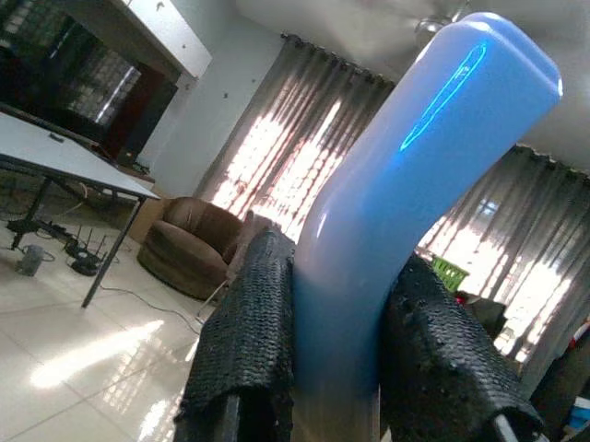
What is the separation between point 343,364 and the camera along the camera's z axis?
7.1 cm

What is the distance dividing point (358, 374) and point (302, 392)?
0.012m

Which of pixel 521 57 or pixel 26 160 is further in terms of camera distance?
pixel 26 160

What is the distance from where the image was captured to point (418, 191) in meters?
0.067

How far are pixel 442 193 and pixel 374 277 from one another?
0.020m

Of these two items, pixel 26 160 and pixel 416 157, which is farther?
pixel 26 160

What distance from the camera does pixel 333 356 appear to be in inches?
2.79

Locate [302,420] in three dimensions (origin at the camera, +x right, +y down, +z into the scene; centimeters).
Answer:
(0.2, 4.2, 7.7)

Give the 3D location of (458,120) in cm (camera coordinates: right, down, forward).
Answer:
(2.9, -1.7, 6.6)

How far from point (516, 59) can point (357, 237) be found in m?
0.042

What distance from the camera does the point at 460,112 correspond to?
2.60 inches

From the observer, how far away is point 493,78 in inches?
2.59

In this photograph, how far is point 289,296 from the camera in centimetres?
7.2

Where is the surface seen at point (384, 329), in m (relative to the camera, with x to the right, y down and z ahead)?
(0.018, 0.022, 0.072)

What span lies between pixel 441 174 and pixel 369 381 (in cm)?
4.2

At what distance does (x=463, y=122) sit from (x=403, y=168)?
0.044 ft

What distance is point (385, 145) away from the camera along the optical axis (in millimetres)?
69

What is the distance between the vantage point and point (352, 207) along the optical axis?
0.223 feet

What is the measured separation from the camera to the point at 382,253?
6.7cm
